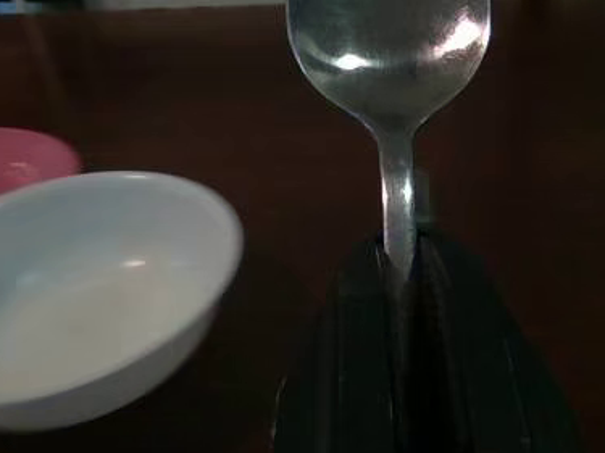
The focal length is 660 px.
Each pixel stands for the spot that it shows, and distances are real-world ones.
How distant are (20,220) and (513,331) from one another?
0.937 feet

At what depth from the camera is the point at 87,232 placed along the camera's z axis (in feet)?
1.07

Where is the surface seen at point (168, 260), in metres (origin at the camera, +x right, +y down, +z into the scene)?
(-0.062, 0.016, 0.316)

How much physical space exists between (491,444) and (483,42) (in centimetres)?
7.9

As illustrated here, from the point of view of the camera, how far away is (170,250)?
0.32 m

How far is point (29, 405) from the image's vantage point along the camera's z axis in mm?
224

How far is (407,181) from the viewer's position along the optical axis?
0.382ft

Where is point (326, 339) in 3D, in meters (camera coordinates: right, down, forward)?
(0.003, 0.014, 0.081)

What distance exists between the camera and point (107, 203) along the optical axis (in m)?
0.33

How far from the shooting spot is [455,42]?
0.391 ft

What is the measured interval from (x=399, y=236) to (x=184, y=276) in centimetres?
21.2

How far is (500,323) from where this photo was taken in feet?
0.27

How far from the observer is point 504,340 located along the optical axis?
0.260 ft

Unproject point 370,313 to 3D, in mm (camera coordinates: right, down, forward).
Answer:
(9, 11, 84)

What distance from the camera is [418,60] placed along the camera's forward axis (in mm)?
119
